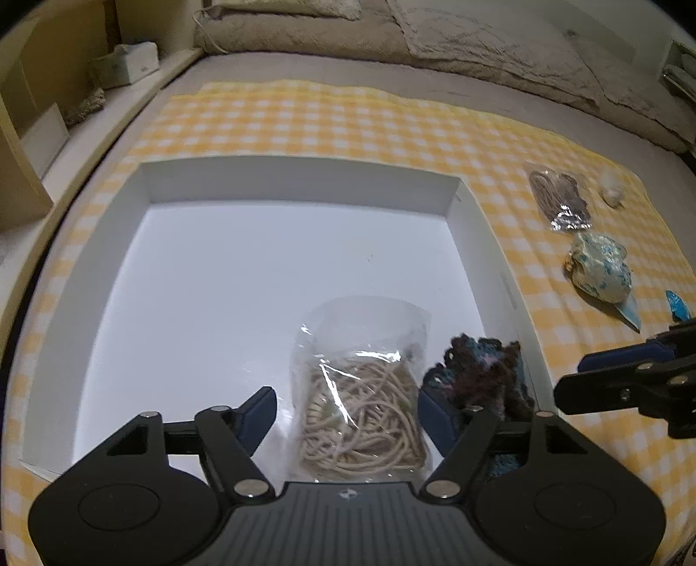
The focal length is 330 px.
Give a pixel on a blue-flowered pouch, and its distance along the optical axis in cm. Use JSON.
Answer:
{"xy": [602, 271], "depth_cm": 25.6}

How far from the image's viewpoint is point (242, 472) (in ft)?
0.217

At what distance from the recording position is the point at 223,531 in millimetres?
46

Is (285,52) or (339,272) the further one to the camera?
(285,52)

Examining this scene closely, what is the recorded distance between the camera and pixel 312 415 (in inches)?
6.49

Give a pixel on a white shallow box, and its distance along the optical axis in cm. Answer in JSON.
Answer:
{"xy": [304, 186], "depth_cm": 28.1}

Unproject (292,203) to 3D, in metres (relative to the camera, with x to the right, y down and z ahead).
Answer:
(-0.053, -0.108, 0.290)

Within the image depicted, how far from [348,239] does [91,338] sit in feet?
0.745

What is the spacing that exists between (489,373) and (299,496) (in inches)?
4.76

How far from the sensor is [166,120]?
1.180 ft

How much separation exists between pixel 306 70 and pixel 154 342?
2.033 ft

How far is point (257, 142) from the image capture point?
1.149 feet

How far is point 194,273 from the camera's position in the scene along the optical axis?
0.235 metres

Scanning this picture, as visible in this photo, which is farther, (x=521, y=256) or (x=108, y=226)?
(x=521, y=256)

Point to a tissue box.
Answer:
[126,62]

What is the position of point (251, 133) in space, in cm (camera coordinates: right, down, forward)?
(-12.7, -24.0, 36.0)

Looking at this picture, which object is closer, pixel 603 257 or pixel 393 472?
pixel 393 472

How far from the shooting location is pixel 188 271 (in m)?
0.235

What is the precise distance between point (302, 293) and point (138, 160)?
294mm

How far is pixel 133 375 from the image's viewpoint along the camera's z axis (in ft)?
0.601

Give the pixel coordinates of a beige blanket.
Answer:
[435, 39]
